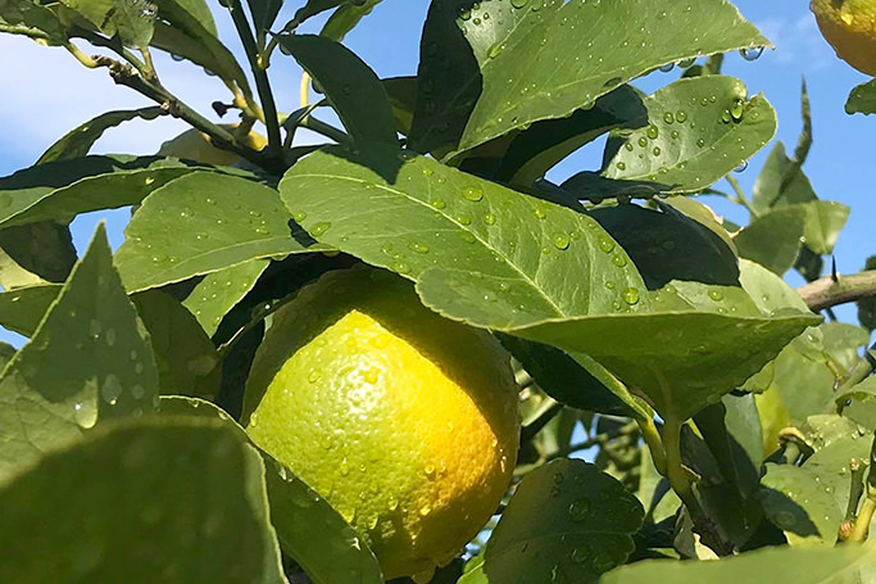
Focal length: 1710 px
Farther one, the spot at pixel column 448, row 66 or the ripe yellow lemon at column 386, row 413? The spot at pixel column 448, row 66 is further.
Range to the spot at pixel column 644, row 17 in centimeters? 46.0cm.
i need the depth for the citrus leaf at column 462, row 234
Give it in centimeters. I'd estimate 42.2cm.
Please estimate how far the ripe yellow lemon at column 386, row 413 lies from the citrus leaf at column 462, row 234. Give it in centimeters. Approximately 4.9cm.
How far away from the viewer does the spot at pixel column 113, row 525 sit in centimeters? The depth is 28.6cm.
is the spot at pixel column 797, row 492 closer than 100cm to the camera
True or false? True
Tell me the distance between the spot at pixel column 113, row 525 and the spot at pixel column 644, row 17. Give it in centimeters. It's about 22.6cm.
